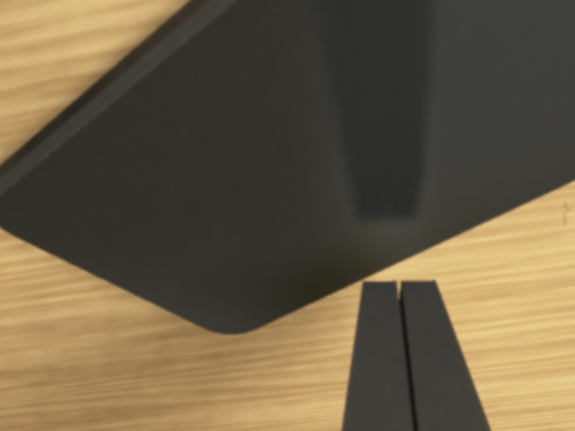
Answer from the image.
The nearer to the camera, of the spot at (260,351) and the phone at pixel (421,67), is the phone at pixel (421,67).
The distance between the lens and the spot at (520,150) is 4.6 inches.
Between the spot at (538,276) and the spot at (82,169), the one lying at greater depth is the spot at (538,276).
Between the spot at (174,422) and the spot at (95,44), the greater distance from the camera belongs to the spot at (174,422).
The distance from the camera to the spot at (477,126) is 4.4 inches.
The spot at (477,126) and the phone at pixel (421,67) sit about 0.6 inches from each other.
